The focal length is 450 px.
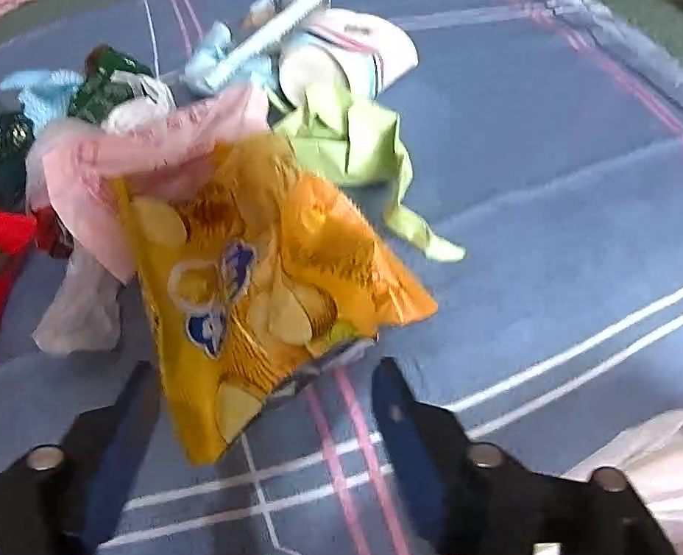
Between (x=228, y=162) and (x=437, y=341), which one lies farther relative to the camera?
(x=437, y=341)

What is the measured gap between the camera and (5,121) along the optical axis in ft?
0.742

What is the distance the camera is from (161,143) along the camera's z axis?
188 millimetres

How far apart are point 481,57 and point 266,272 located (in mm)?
284

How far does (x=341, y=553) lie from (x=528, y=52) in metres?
0.375

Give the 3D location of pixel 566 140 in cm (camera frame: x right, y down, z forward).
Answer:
(15.2, -8.6, 26.4)

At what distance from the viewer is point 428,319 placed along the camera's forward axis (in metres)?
0.196

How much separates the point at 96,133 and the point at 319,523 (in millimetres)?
193

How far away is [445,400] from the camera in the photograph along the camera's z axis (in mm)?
176

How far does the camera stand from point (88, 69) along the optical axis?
26.8cm

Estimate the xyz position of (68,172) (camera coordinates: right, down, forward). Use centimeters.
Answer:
(-11.2, -4.3, 15.9)

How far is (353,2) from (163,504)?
434 mm

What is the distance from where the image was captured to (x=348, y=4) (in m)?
0.381

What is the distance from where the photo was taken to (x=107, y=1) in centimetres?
46.2

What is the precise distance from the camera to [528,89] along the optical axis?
29.6cm

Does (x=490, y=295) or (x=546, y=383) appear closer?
(x=546, y=383)

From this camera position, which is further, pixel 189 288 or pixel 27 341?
pixel 27 341
